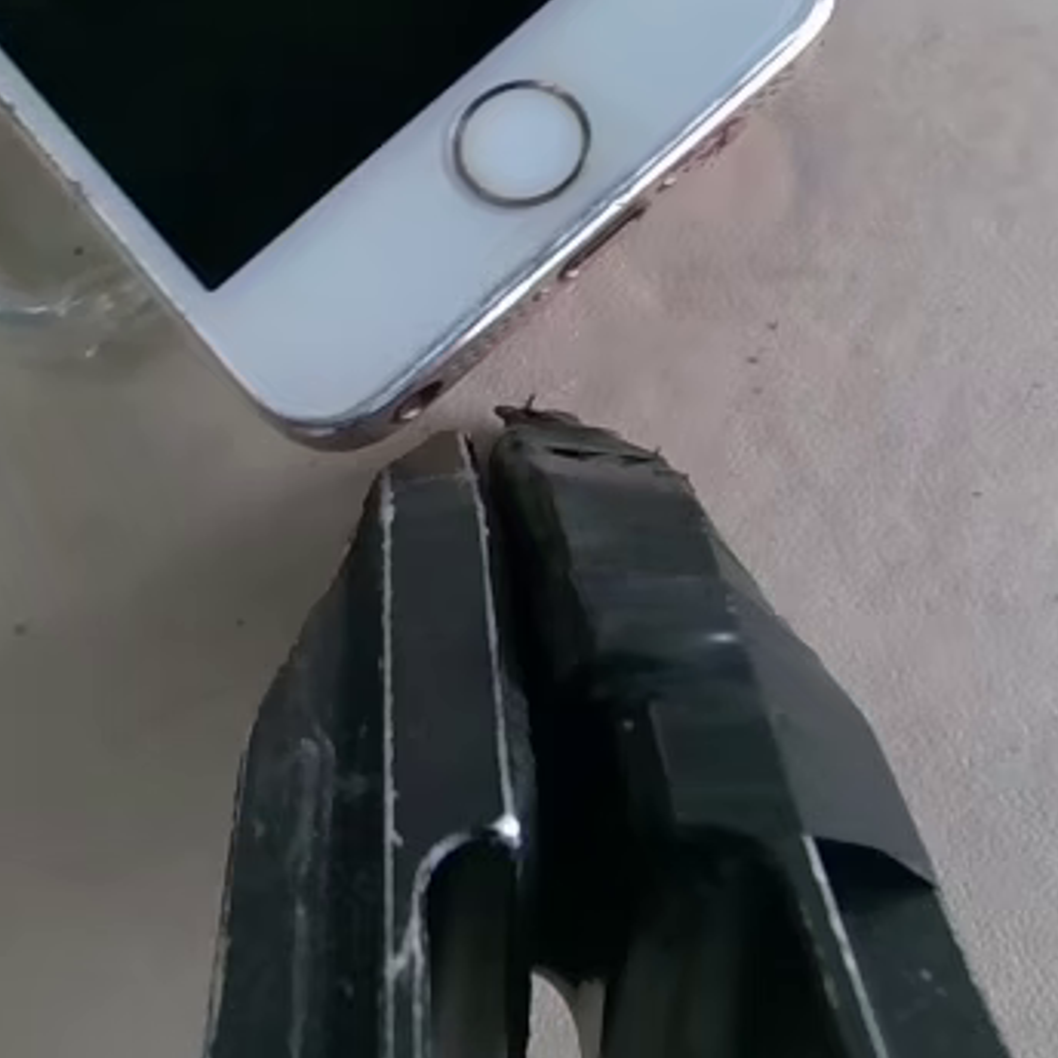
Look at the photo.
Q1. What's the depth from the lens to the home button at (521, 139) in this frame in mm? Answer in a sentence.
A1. The distance from the camera to the home button at (521, 139) is 92 millimetres.

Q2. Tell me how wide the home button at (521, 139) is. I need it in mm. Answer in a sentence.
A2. The home button at (521, 139) measures 10 millimetres across.

